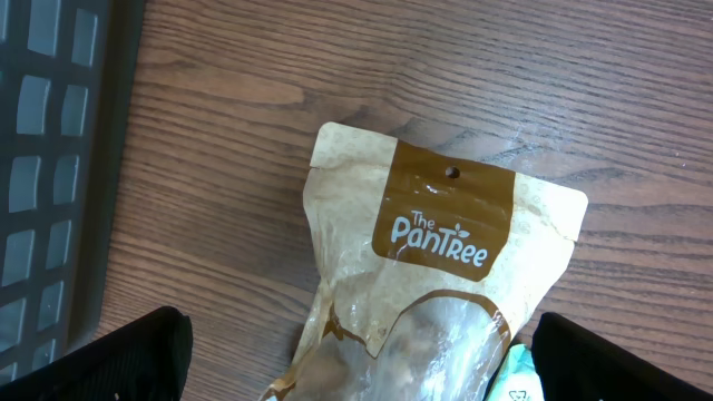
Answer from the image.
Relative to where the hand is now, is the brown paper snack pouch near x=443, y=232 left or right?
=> Right.
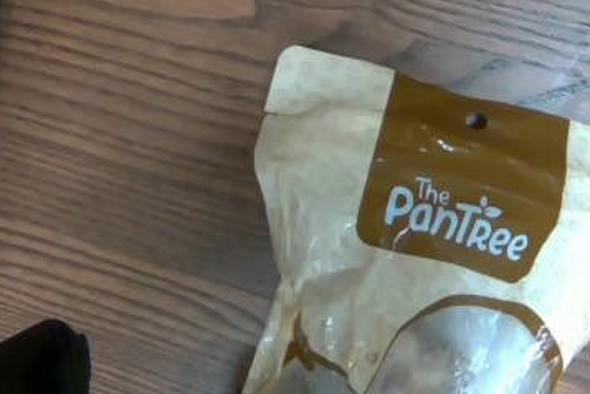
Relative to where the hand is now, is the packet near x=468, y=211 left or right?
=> Right.
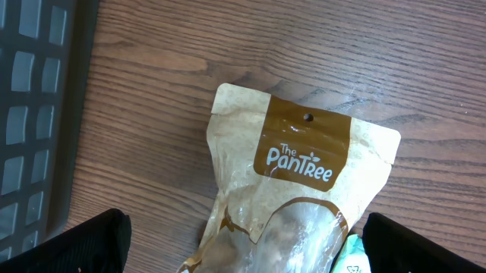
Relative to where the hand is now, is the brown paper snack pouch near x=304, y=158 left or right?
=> Right.
